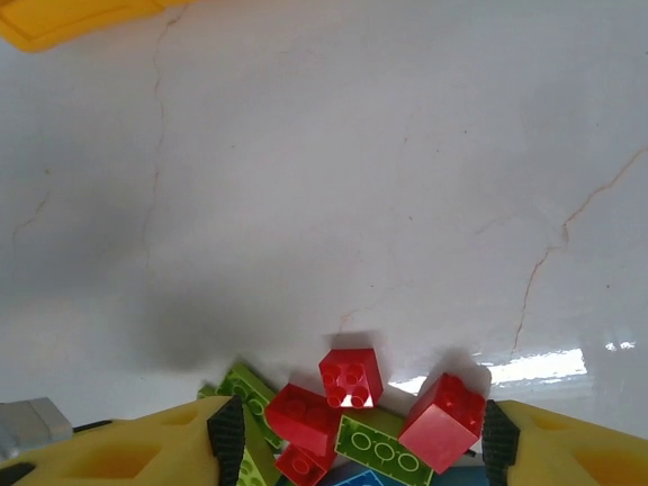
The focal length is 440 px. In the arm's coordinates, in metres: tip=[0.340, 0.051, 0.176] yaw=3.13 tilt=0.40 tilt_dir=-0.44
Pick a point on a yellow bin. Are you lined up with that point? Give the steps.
Yellow bin: pixel (68, 12)
Spot straight below the gripper: (472, 239)
Gap right in the image ~ -0.227 m
Gap up in the image ~ 0.120 m
Image right, in the arm's axes = (cos(yaw), sin(yaw)) = (cos(3.13), sin(3.13)) = (-1.000, 0.012)
Image up, in the arm's axes = (-sin(yaw), cos(yaw)) = (-0.012, -1.000)
Move = gap right * image right + gap up * image up = -0.227 * (-1.000, 0.012) + 0.120 * (-0.012, -1.000) = (0.226, -0.123) m
Target = tip + move = (0.340, 0.051) + (0.226, -0.123) = (0.566, -0.072) m
Distance to move = sqrt(0.226**2 + (-0.123)**2) = 0.257 m
Lined up (within 0.02 m)? 0.257 >= 0.02, so no
